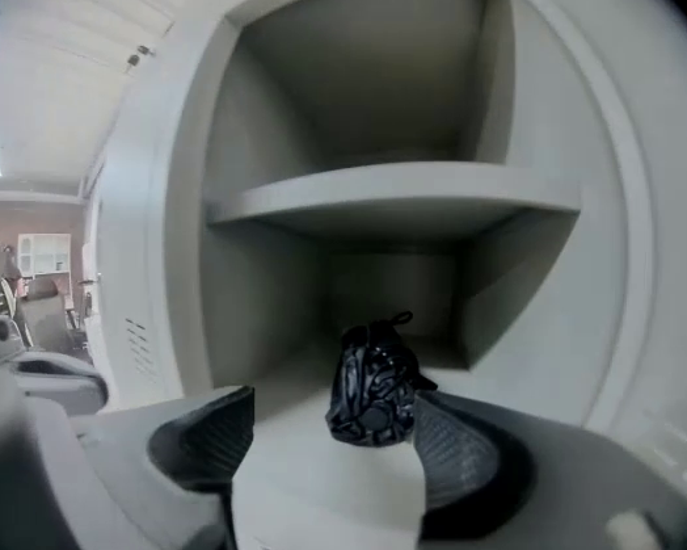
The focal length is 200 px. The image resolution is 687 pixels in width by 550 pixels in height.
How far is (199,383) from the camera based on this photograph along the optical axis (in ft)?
0.390

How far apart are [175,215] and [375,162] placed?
46.2 cm

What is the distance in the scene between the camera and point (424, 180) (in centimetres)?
11.1

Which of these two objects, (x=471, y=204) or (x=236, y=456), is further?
(x=471, y=204)

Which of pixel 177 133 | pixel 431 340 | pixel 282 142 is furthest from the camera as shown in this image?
pixel 431 340

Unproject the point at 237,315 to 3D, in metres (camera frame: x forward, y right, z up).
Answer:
(0.196, -0.115, -0.043)

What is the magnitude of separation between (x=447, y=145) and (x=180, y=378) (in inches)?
23.20

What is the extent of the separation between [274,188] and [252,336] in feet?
0.566

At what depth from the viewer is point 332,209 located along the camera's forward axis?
0.474ft

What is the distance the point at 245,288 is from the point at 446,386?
28.5 centimetres

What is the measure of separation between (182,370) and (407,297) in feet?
1.403

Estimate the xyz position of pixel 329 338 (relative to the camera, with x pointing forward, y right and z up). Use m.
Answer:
(0.427, -0.030, -0.141)

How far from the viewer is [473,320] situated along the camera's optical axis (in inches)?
10.97

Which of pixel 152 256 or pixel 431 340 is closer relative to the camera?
pixel 152 256

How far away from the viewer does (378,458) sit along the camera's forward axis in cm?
12.3

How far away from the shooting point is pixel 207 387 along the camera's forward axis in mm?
124

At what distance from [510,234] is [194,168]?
29.7 centimetres

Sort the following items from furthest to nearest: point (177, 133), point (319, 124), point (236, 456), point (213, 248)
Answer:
point (319, 124) > point (213, 248) > point (177, 133) > point (236, 456)

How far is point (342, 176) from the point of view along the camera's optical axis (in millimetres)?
124

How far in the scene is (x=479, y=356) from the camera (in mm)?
238

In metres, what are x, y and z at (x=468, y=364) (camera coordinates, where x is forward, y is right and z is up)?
(0.271, 0.202, -0.138)

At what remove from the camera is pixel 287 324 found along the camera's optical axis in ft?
0.982

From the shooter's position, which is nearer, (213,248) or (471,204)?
(471,204)
